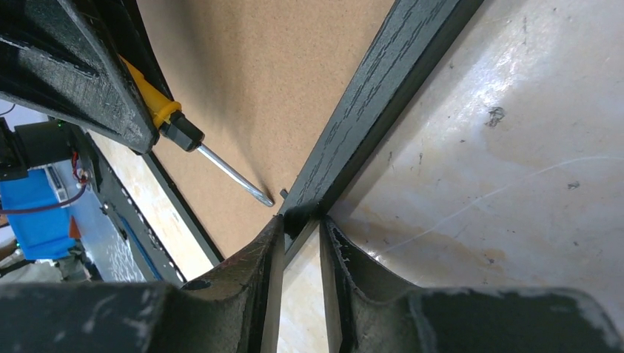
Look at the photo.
What's the depth to pixel column 534, row 67? Reply in plain English.
Answer:
Depth: 7.8cm.
How far away does pixel column 608, row 186 sit from the point where this was shot? Reply in plain English.
Answer:
About 7.6cm from the camera.
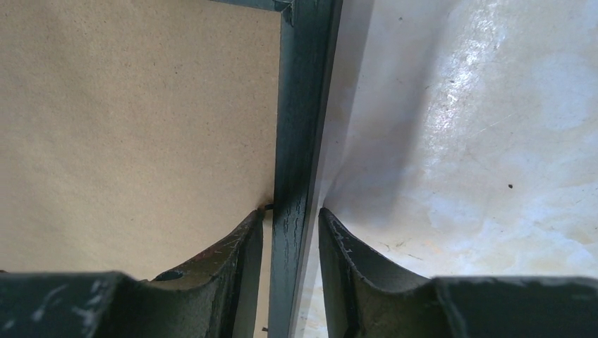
What's the depth to pixel column 162, row 104? Reply in plain English.
Answer:
Depth: 12.8cm.
How far away does pixel column 271, row 53 sit from the point where this was shot? Reply in plain English.
Answer:
About 10.2cm from the camera.
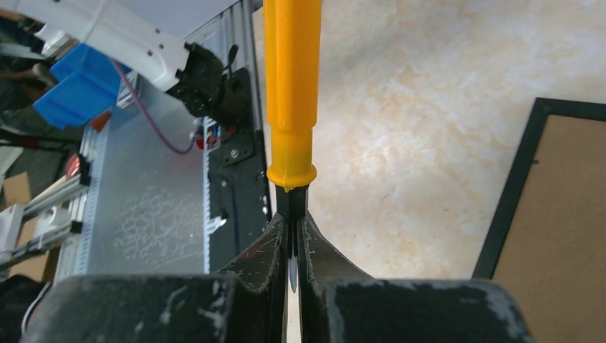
What's the depth to pixel column 516, row 103? Reply in plain English.
Answer:
Depth: 34.5cm.
How far away does pixel column 301, row 30 sit from the point where this was shot? Reply in plain English.
Answer:
About 9.0cm from the camera.
